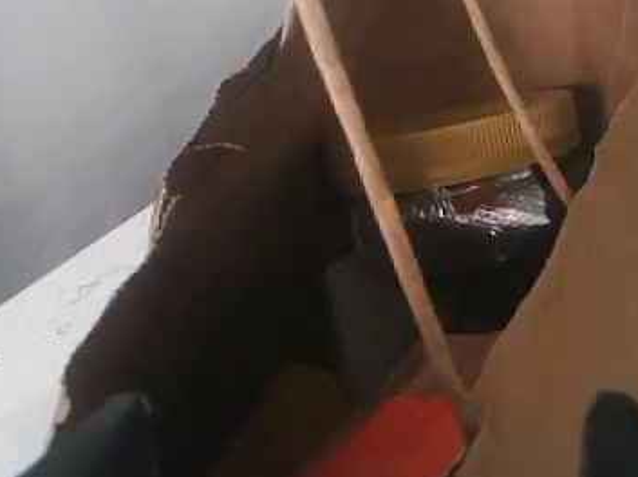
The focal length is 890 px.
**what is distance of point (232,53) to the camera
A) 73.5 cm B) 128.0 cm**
A) 73.5 cm

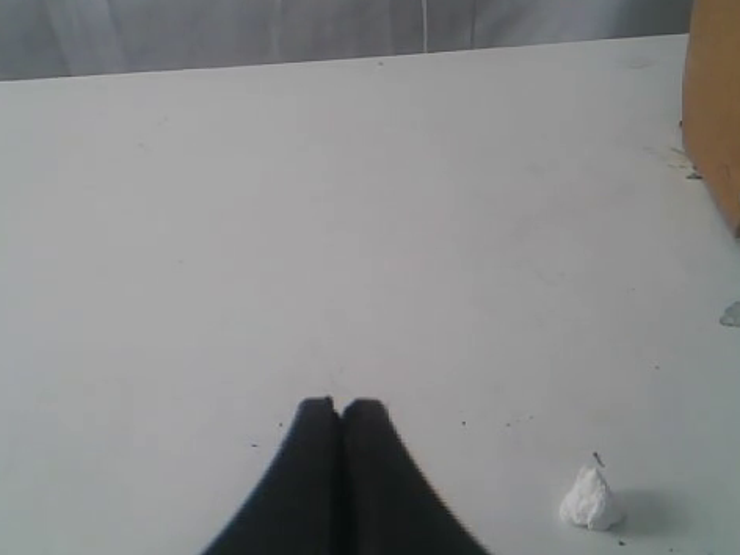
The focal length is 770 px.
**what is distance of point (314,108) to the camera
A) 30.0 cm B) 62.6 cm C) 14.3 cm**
B) 62.6 cm

